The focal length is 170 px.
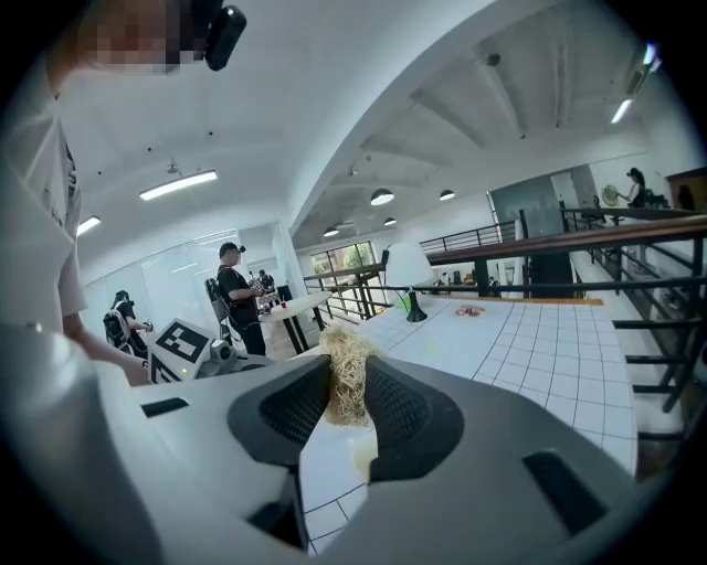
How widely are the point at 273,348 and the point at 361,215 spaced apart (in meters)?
5.167

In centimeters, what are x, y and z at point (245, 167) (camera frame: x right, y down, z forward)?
(-212.3, -222.6, 271.1)

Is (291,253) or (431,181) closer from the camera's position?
(291,253)

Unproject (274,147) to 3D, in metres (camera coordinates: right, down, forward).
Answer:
(-1.421, -2.432, 2.518)

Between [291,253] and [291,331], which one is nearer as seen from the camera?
[291,331]

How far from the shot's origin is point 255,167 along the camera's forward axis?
9.271 feet

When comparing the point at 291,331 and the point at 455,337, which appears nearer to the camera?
the point at 455,337

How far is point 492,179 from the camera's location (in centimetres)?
377.7

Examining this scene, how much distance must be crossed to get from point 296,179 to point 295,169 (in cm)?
16.5

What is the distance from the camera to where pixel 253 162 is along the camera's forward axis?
2.682 m

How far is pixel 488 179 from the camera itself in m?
3.849

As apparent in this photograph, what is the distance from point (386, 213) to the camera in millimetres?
6495

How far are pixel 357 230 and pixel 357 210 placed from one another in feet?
2.428

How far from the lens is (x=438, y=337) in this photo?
554 millimetres

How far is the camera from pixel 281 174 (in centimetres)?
305.8

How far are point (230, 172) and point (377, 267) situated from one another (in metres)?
3.503

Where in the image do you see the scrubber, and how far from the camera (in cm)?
[347, 375], 10.3 cm

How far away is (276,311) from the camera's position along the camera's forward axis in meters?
1.858
